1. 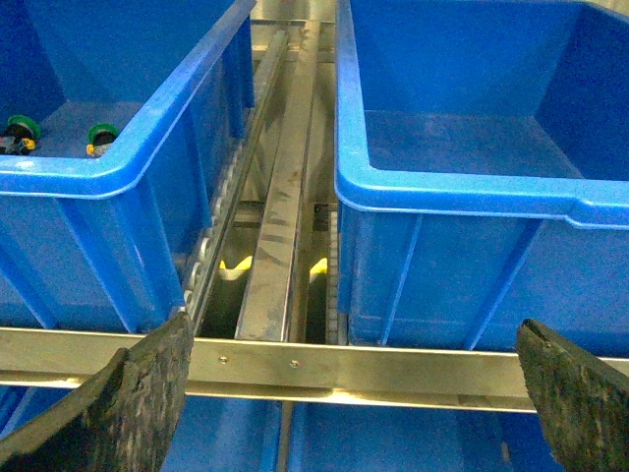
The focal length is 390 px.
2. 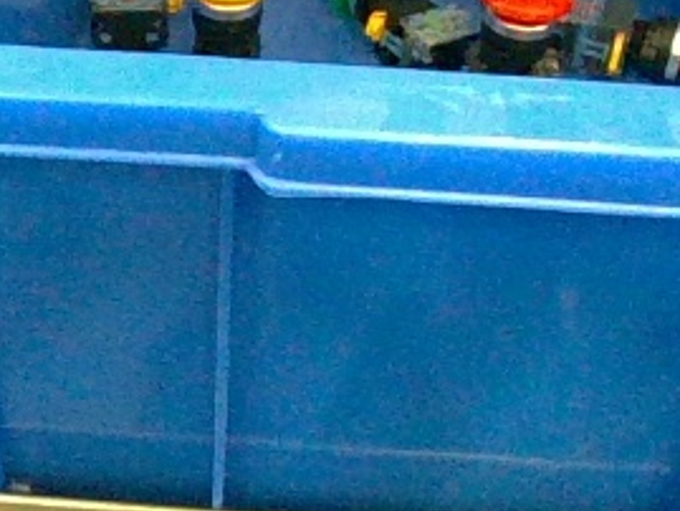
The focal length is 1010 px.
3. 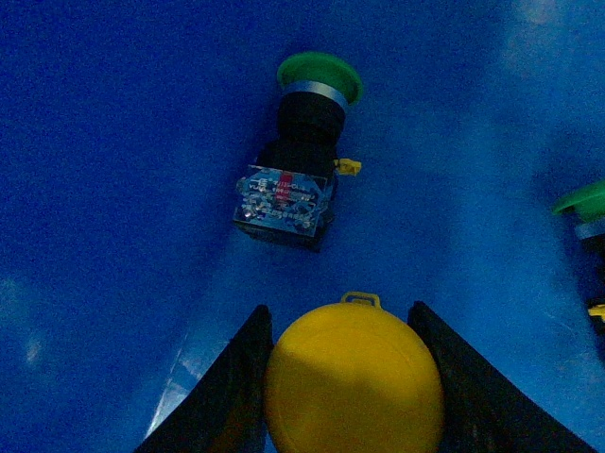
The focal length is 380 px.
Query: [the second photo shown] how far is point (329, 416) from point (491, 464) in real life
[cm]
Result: 4.8
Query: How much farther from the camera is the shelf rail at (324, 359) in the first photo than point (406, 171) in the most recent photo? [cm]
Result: 10.9
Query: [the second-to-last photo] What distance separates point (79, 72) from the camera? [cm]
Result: 18.1
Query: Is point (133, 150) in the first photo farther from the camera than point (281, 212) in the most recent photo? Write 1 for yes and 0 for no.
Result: 1
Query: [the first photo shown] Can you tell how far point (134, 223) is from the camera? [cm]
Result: 23.6
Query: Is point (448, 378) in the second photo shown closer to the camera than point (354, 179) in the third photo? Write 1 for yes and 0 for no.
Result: 0
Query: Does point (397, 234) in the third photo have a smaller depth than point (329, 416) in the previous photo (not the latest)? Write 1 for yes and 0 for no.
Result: 1
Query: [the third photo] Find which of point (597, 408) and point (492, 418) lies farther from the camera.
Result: point (597, 408)
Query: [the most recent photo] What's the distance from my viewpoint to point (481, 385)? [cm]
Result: 6.8
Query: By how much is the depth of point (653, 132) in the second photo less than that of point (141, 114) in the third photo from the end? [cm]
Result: 6.3
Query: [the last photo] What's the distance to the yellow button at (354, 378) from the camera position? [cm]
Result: 7.5
